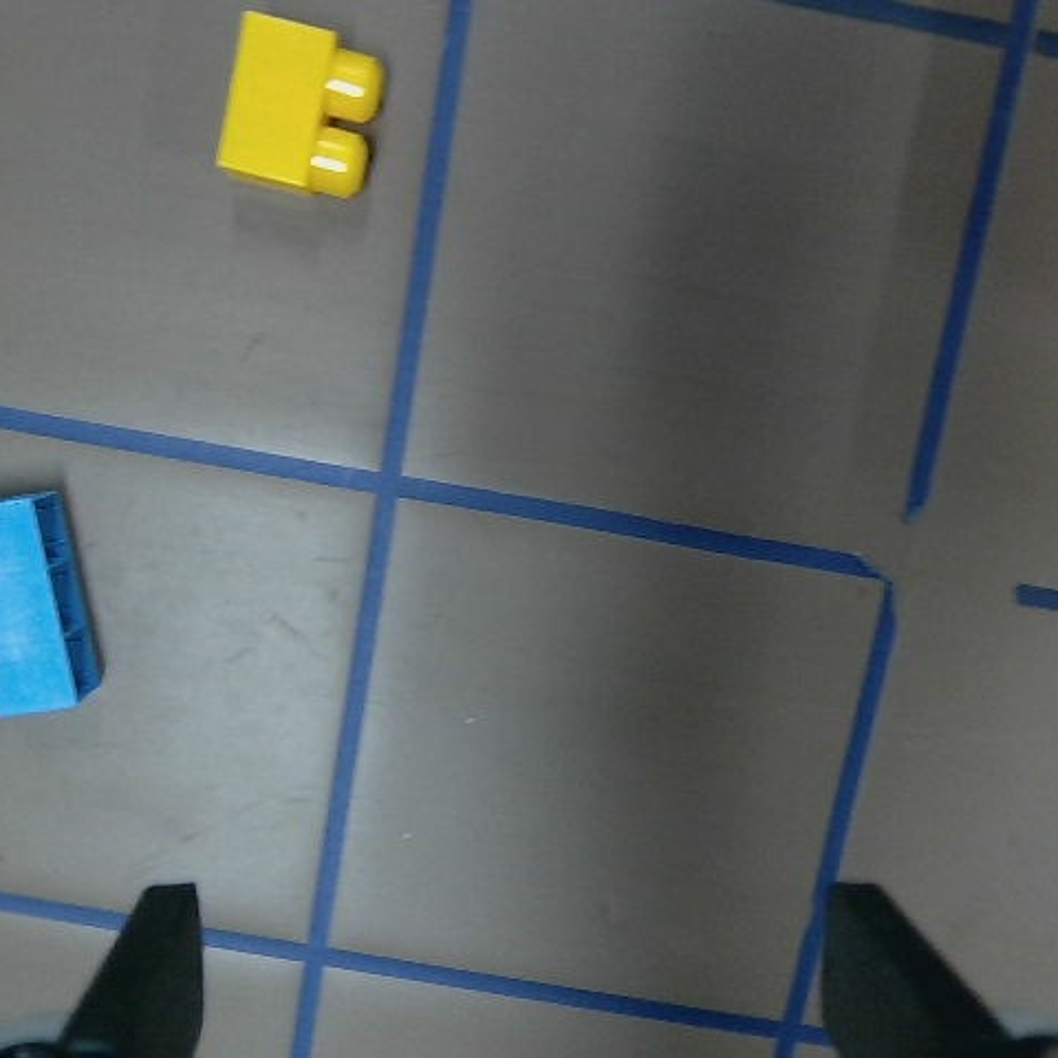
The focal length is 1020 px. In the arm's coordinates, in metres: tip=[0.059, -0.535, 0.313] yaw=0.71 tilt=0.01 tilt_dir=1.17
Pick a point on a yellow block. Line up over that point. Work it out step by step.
Yellow block: at (294, 82)
Spot straight below the gripper: (463, 582)
Error right in the image ≈ -0.065 m
Error up in the image ≈ 0.214 m
Image right, in the arm's axes = (cos(yaw), sin(yaw)) = (cos(0.71), sin(0.71)) = (0.758, 0.652)
Image up, in the arm's axes = (-sin(yaw), cos(yaw)) = (-0.652, 0.758)
Move = error right × image right + error up × image up = -0.065 × (0.758, 0.652) + 0.214 × (-0.652, 0.758) = (-0.189, 0.120) m
Goal = tip + move = (0.059, -0.535) + (-0.189, 0.120) = (-0.130, -0.415) m
Distance to move = √((-0.189)² + 0.120²) = 0.224 m
Already lined up (within 0.02 m)? 0.224 ≥ 0.02, so no
